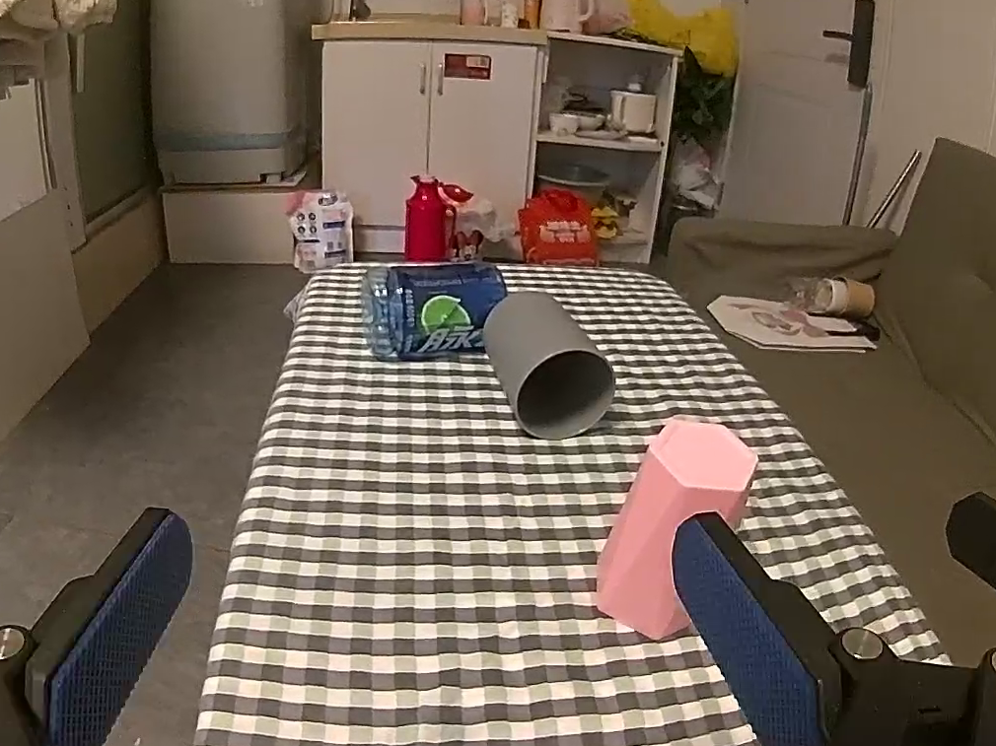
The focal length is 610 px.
From the pink cup seen at (x=696, y=469) to the grey cup seen at (x=559, y=384) it is 20.7 cm.
From the image, the width of the grey cup seen at (x=559, y=384) is estimated at 6.6 cm.
From one end to the other, the grey cup seen at (x=559, y=384) is roughly 11.0 cm.
